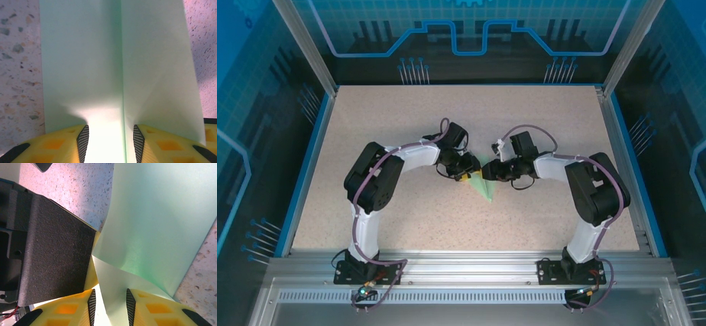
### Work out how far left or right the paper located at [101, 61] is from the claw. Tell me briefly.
Something like 5 mm to the left.

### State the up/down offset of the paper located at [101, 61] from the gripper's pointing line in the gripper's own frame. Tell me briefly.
Approximately 49 mm up.

